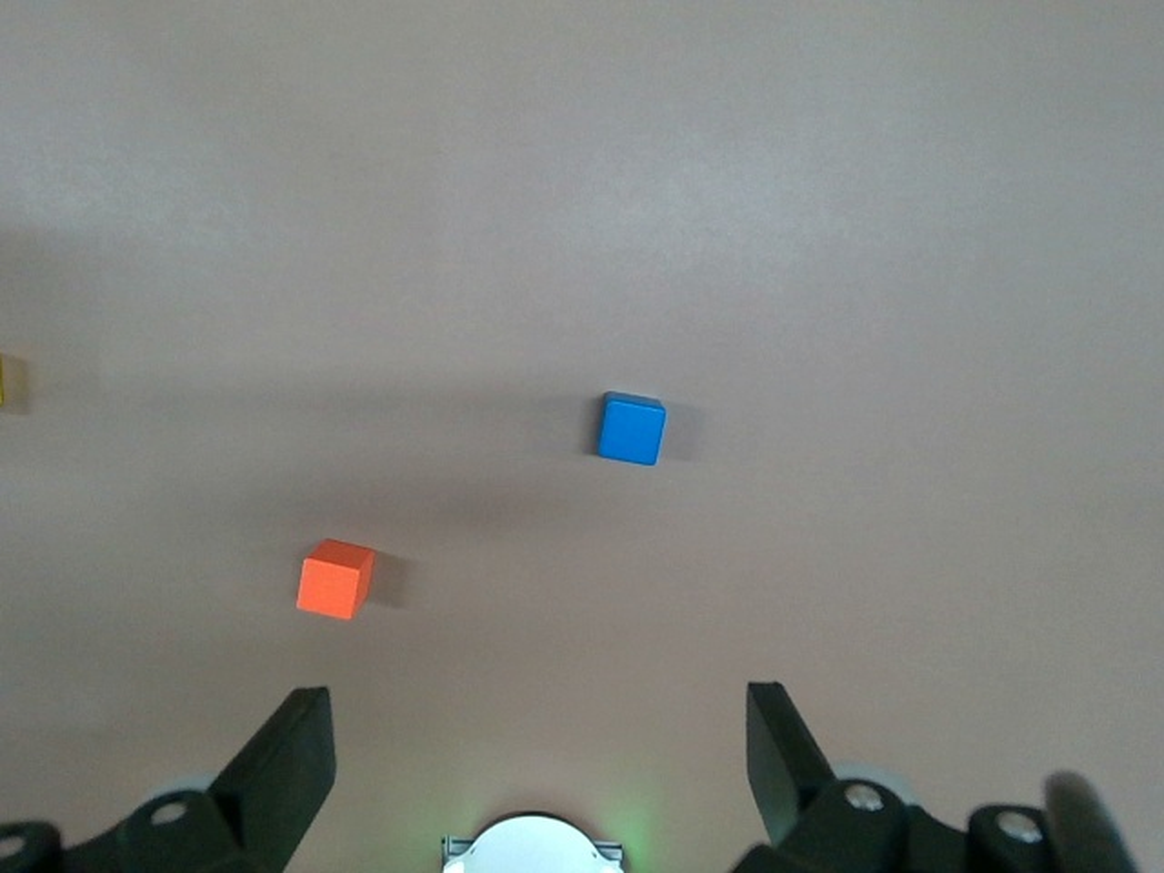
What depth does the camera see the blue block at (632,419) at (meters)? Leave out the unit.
0.58
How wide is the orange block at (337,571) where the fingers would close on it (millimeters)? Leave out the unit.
57
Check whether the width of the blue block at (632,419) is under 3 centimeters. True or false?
False
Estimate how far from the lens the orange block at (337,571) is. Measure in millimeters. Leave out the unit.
613
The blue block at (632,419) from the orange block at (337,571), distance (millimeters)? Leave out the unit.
289
